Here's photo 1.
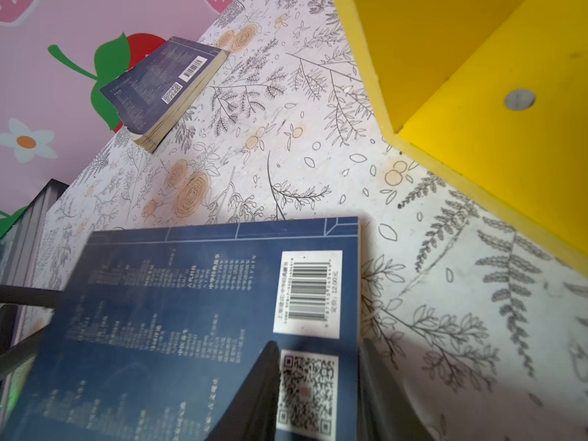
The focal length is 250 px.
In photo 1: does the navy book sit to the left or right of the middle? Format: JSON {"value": "left"}
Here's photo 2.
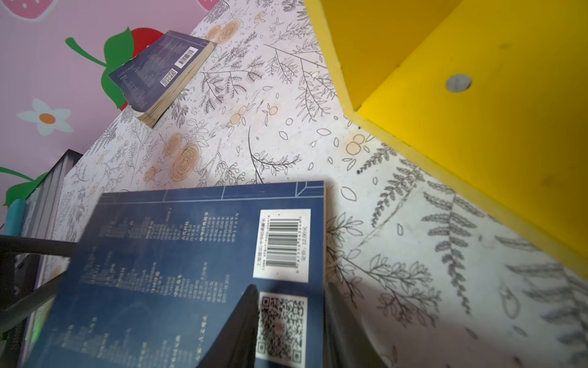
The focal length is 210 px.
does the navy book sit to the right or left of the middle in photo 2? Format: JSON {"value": "left"}
